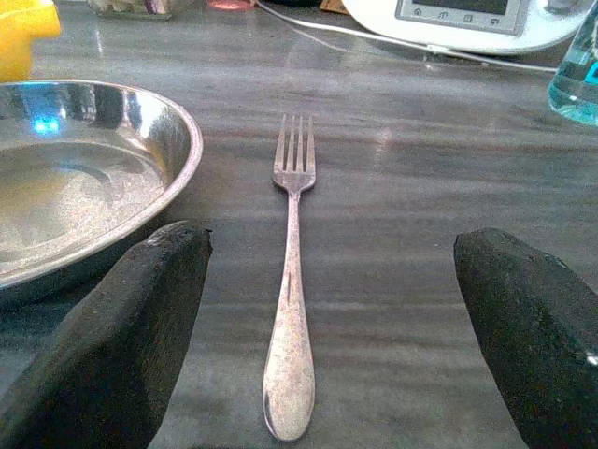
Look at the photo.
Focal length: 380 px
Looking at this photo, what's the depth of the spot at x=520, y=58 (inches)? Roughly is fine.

The depth is 15 inches.

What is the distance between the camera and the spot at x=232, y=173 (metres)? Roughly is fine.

Roughly 0.20 metres from the viewpoint.

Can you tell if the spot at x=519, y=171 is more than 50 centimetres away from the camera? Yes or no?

no

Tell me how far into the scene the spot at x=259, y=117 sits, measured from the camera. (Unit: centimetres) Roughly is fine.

It's 26 centimetres away.

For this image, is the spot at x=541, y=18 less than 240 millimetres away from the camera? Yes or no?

no

